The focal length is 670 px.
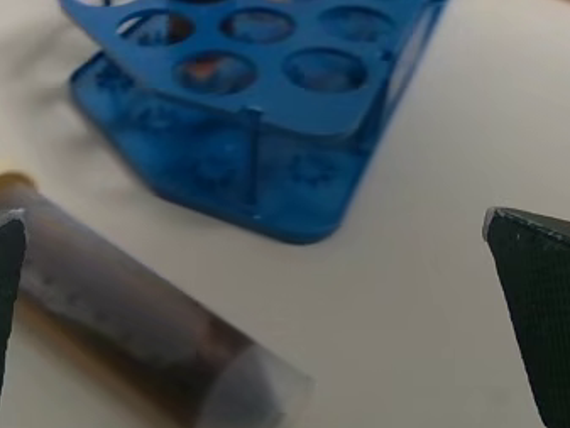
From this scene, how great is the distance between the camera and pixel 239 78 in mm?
218

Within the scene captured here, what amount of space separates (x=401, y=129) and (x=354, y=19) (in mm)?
49

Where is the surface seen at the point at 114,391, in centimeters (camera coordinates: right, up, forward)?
(-4.5, -4.7, 17.6)

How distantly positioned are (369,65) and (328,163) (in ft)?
0.136

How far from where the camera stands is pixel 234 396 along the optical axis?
159 mm

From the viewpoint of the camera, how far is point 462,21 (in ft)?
1.138

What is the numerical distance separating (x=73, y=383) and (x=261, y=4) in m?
0.152

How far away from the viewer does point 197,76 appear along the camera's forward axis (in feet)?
0.713

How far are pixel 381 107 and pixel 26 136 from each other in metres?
0.136

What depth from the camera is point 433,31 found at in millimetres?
334

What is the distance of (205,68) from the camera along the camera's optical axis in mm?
221

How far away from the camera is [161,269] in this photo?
0.687 feet

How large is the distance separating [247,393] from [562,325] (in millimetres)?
89

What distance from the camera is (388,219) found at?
0.771 feet

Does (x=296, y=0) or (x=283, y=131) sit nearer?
(x=283, y=131)

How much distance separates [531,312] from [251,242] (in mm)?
134

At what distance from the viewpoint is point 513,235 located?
9.9 centimetres

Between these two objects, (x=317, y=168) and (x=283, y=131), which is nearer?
(x=283, y=131)

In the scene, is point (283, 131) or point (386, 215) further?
point (386, 215)

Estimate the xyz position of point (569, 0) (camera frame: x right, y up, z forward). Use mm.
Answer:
(153, 116, 375)

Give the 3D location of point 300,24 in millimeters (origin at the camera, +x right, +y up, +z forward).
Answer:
(5, 69, 240)
